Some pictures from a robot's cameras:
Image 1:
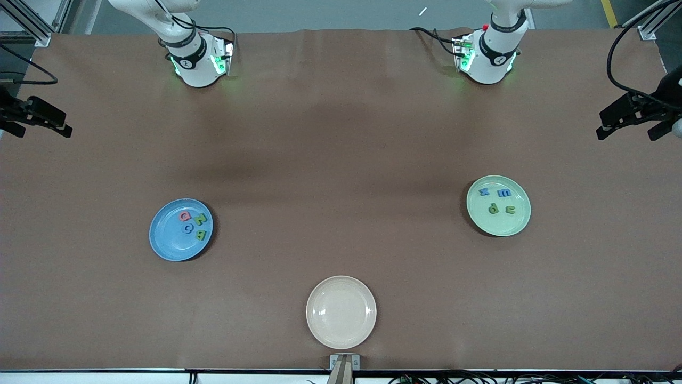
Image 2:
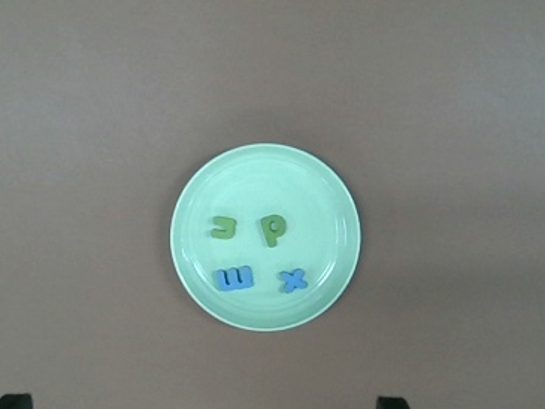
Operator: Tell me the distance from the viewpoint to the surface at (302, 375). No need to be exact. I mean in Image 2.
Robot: 26 in or so.
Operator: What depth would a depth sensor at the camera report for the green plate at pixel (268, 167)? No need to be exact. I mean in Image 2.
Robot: Around 25 in.
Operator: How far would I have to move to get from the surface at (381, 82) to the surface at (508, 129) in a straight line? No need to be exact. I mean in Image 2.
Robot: roughly 6 in
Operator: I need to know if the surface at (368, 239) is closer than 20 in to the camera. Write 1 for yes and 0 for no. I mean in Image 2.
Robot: 0
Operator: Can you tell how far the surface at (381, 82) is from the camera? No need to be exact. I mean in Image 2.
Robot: Depth: 25 in.
